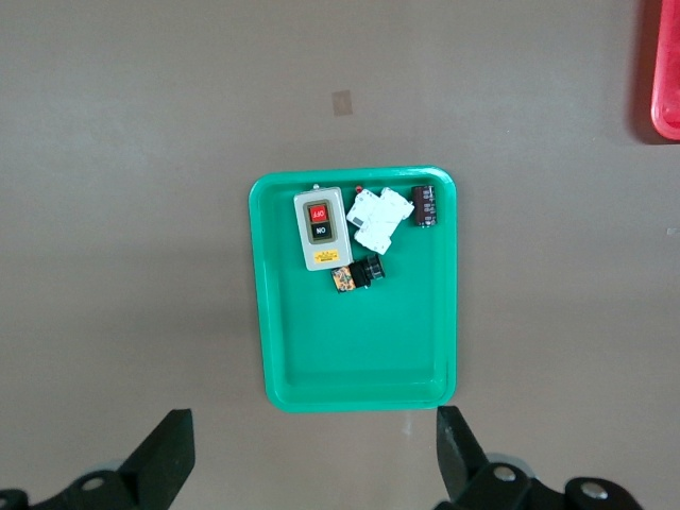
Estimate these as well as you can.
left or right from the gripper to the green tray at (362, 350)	right
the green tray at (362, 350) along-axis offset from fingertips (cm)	41.5
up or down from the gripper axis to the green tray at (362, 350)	down
